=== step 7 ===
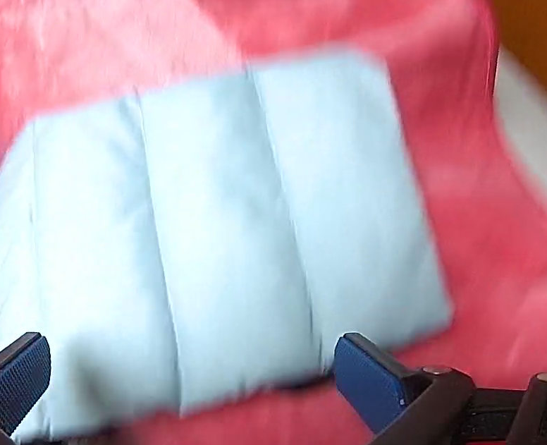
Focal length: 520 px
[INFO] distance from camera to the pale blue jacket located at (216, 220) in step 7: 188 millimetres
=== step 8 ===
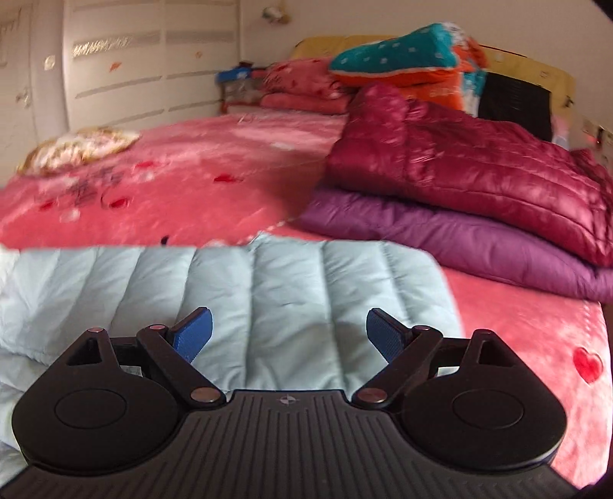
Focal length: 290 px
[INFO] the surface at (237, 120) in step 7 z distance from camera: 201 millimetres
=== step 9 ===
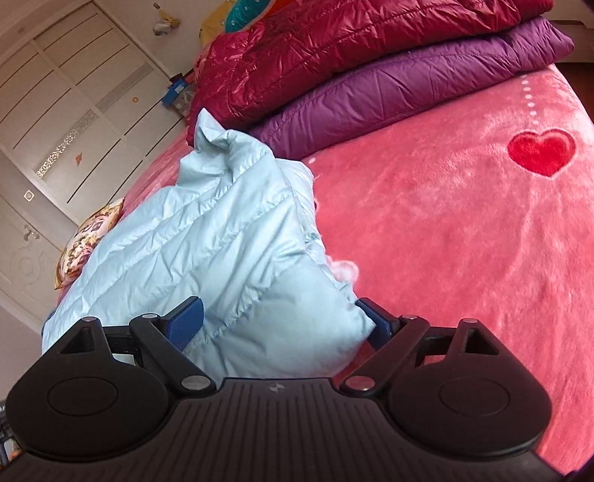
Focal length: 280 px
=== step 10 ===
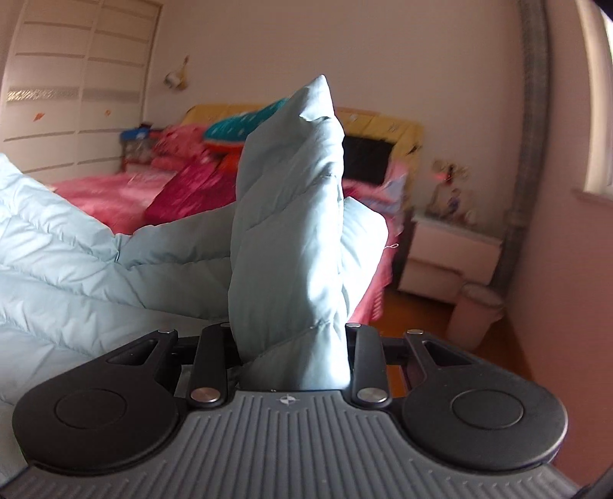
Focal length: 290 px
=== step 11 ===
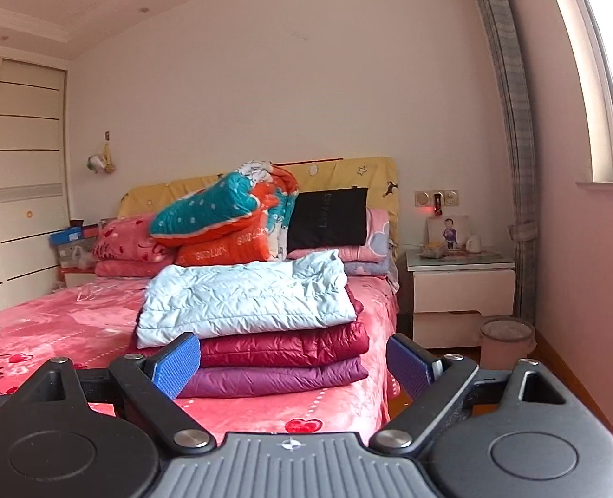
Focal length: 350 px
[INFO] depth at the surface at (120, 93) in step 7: 225 millimetres
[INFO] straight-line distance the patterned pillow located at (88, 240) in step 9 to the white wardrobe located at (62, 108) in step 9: 1874 millimetres
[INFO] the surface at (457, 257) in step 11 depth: 1667 millimetres
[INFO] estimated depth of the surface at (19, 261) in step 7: 191 millimetres
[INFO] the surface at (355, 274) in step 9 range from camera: 181 millimetres
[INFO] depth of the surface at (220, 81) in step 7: 206 millimetres
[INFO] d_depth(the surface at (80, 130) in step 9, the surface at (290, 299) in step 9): 1597 millimetres
